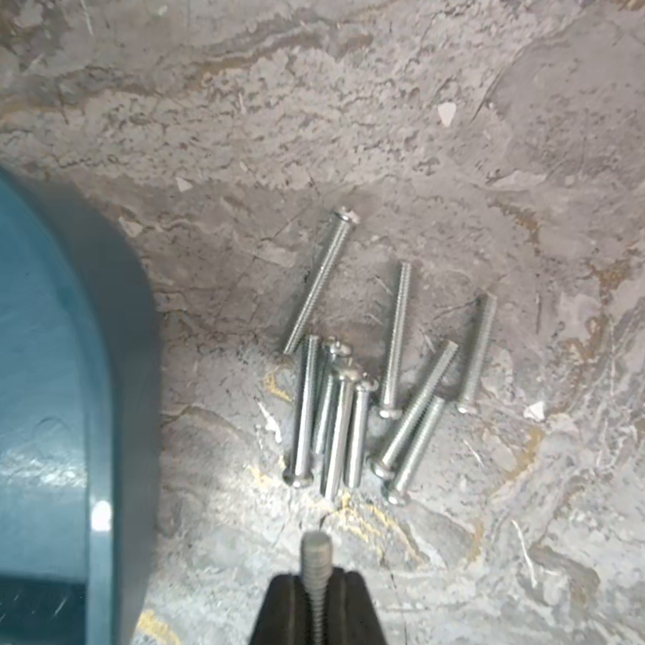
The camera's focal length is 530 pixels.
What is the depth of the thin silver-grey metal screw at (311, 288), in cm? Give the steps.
Physical size ≈ 4.2 cm
Endpoints: (283, 346), (349, 210)
Apparent size = √((349 − 283)² + (346 − 210)²) = 151 px
Distance = focal length × physical size ÷ apparent size = 530 × 4.2 ÷ 151 = 14.7 cm
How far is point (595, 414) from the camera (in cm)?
16.1
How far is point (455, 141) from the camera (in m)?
0.149
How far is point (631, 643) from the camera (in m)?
0.172
